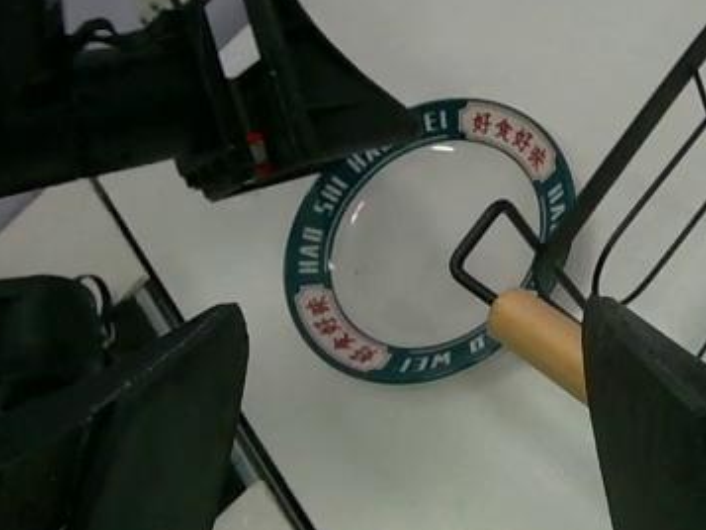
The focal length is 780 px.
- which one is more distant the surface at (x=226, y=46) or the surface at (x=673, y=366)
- the surface at (x=226, y=46)
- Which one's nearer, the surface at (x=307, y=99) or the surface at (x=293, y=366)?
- the surface at (x=307, y=99)
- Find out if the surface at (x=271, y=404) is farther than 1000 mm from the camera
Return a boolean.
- false
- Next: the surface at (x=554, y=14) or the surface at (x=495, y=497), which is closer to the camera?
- the surface at (x=495, y=497)
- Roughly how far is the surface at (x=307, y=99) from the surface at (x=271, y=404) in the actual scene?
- 229 mm
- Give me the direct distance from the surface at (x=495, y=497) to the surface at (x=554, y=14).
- 332 mm
